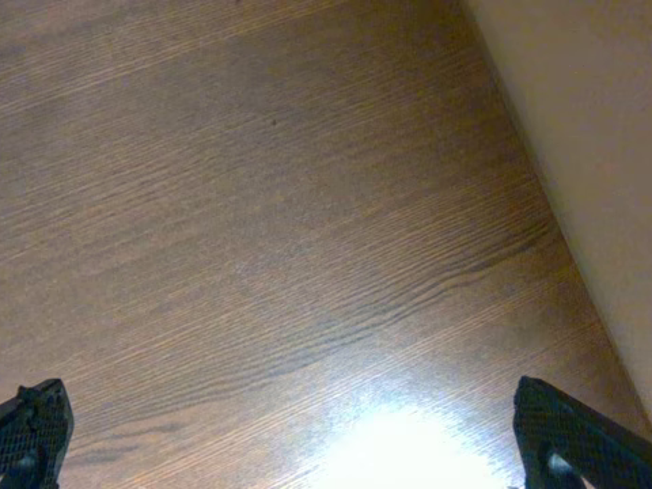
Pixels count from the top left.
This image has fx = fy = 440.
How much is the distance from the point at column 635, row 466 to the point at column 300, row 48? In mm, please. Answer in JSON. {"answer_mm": 377}
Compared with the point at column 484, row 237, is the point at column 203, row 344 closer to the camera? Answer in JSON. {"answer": true}
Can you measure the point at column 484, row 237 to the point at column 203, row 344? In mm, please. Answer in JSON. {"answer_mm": 259}
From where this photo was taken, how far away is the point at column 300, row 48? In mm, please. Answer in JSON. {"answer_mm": 379}
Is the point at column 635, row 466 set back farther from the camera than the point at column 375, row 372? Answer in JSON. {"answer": false}
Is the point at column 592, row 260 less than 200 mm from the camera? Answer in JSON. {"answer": false}
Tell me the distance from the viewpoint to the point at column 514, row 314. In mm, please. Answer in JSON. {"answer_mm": 405}
